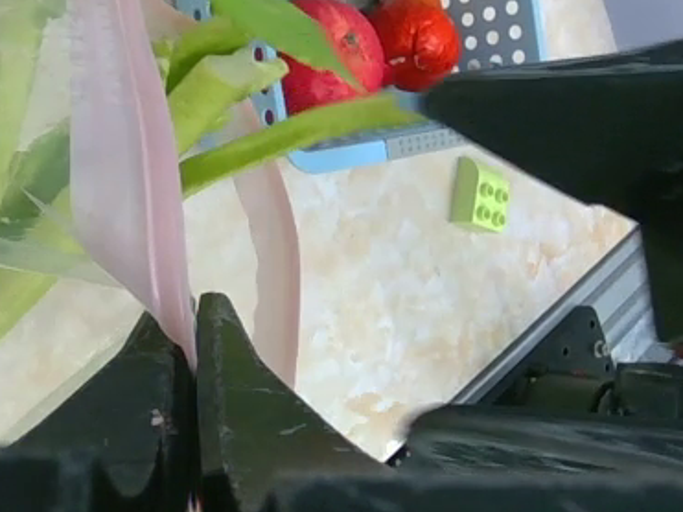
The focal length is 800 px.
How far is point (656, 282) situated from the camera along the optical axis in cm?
22.5

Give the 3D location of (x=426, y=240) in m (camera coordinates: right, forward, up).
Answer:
(0.054, 0.556, 0.011)

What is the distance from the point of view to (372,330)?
52.5cm

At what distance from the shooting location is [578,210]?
67.5cm

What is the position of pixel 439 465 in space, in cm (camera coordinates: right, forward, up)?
(1.6, 14.9, -3.7)

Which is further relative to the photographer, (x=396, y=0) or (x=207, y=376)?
(x=396, y=0)

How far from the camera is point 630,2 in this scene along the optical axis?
72.3cm

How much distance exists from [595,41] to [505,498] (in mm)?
712

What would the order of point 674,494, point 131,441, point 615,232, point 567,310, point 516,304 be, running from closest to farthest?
1. point 674,494
2. point 131,441
3. point 516,304
4. point 567,310
5. point 615,232

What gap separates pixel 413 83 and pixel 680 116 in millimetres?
308

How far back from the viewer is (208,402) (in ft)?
0.307

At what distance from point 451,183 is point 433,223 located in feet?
0.113

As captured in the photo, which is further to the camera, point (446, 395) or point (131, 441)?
point (446, 395)

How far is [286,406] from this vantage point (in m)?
0.096

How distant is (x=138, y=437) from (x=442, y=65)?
43.7 centimetres

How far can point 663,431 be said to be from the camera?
0.148 metres

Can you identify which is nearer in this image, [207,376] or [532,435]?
[207,376]

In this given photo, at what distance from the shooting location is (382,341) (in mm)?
531

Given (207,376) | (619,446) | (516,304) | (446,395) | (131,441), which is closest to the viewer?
(131,441)

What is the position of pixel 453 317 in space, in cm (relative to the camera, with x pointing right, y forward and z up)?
(7.4, 57.7, -4.2)

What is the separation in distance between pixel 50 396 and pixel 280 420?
322 millimetres

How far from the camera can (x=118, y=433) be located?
82mm

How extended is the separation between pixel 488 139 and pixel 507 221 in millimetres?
414
